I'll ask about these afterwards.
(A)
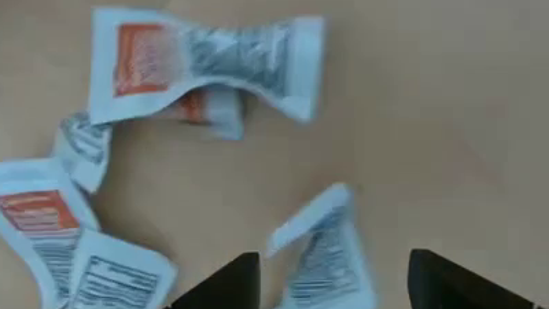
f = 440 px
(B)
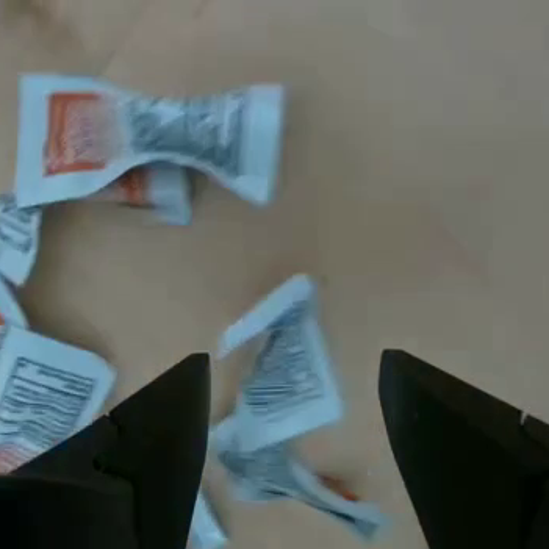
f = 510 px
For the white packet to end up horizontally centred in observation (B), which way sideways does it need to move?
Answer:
right
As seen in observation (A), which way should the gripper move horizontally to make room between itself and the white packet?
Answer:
right
